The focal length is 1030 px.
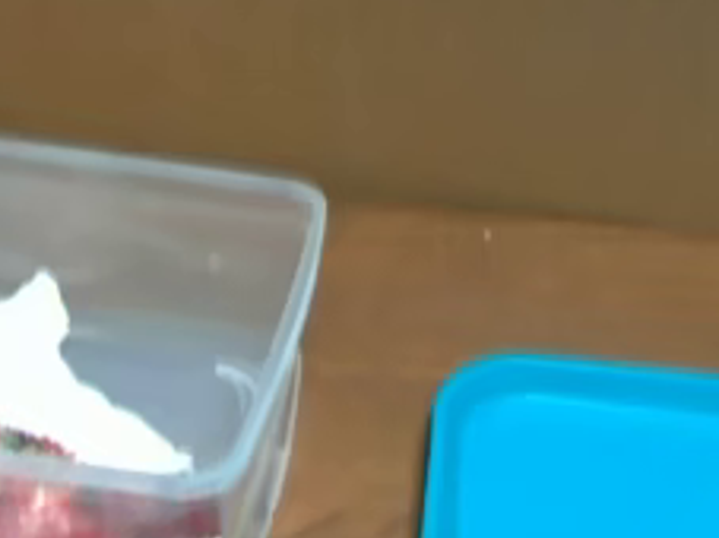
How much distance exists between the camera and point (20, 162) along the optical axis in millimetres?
467

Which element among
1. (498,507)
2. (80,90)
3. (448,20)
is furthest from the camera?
(80,90)

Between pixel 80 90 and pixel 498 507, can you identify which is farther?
pixel 80 90

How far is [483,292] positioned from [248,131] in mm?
177

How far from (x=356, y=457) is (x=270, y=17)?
0.855ft

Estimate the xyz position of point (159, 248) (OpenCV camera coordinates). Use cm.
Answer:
(-9.2, -1.0, 48.7)

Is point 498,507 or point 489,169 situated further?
point 489,169

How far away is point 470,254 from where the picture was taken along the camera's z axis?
0.607 meters

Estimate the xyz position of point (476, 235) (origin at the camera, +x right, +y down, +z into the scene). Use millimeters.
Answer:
(72, -21, 623)

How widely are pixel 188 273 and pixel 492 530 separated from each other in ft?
0.602

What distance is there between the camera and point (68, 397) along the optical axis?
0.441 m

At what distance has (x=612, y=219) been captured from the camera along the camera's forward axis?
64.8 centimetres

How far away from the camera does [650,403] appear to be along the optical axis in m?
0.503

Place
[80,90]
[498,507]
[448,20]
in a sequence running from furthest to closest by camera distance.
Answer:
[80,90] → [448,20] → [498,507]

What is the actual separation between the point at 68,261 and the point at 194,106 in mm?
161

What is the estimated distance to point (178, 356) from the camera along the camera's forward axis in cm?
50.7

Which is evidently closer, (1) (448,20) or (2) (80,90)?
(1) (448,20)

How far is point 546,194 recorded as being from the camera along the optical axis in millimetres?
641

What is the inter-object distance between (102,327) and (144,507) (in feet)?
0.664

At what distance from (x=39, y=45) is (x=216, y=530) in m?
0.373

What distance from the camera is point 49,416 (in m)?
0.435

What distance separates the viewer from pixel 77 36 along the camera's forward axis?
0.605 m

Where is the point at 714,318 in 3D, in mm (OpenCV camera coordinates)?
(201, 28, 573)
